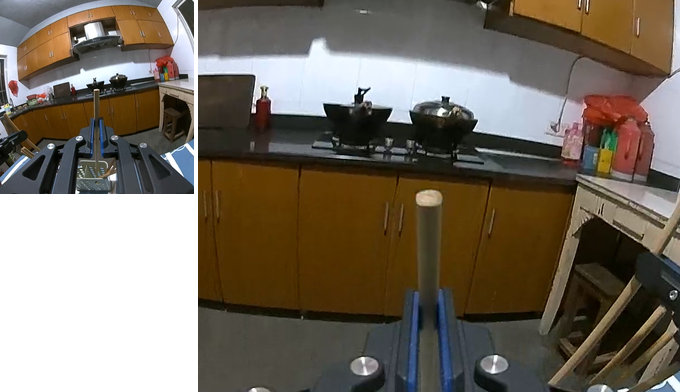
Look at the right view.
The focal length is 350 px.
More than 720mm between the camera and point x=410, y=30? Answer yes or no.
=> yes
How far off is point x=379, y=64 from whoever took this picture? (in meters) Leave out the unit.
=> 1.705
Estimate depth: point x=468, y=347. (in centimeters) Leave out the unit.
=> 8.9
